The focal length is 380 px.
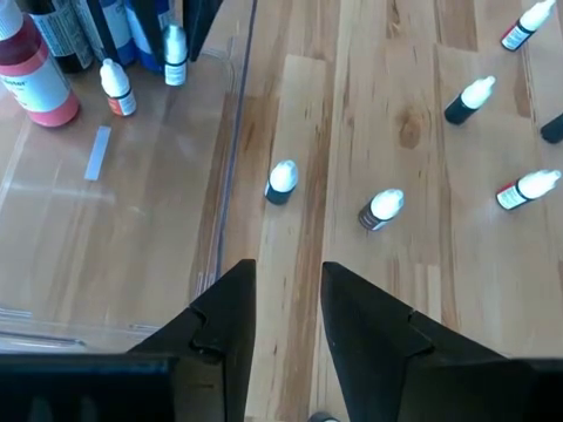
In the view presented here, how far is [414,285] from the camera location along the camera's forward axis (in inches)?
10.83

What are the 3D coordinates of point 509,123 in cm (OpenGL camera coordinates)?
(19.8, 7.6, -34.0)

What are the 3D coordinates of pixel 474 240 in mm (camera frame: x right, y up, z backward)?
(146, -23, -295)

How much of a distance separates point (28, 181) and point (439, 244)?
30.1 centimetres

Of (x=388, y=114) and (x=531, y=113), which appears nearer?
(x=388, y=114)

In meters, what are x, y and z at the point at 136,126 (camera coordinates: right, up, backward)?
(-0.111, 0.065, -0.284)

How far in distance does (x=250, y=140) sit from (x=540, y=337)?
9.98 inches

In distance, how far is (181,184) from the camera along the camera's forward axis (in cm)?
27.3

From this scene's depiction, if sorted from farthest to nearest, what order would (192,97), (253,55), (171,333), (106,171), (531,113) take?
1. (531,113)
2. (253,55)
3. (192,97)
4. (106,171)
5. (171,333)

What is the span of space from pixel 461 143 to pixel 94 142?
0.963 ft

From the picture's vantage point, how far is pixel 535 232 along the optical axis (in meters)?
0.305

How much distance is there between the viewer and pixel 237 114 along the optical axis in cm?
30.1

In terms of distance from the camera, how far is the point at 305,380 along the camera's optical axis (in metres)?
0.241

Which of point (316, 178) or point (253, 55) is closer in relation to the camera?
point (316, 178)

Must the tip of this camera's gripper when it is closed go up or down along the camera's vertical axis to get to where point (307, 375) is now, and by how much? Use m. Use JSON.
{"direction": "down", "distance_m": 0.085}

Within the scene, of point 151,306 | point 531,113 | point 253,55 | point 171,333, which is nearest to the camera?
point 171,333

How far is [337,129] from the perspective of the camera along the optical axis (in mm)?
311

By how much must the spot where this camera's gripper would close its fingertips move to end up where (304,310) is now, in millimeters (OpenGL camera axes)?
(11, -47, -147)

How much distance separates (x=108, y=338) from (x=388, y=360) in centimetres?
21.4

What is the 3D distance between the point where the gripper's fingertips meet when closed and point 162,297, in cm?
16.2

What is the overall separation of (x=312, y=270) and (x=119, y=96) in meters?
0.186

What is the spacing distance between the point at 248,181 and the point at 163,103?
93 millimetres

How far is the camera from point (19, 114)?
272mm

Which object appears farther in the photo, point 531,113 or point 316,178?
point 531,113

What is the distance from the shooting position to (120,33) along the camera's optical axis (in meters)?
0.274

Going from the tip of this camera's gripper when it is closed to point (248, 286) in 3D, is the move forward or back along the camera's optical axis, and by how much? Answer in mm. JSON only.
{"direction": "back", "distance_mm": 24}

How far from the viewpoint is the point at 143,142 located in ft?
0.920
